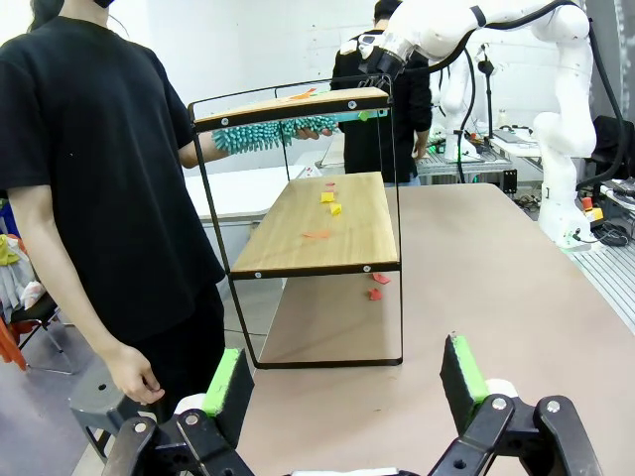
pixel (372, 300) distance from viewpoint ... 60.8 cm
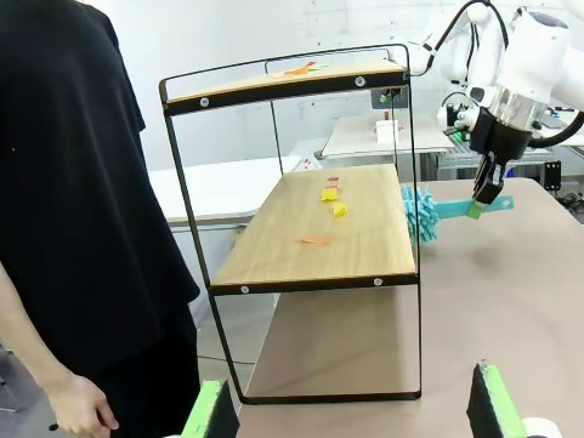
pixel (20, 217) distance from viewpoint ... 48.5 cm
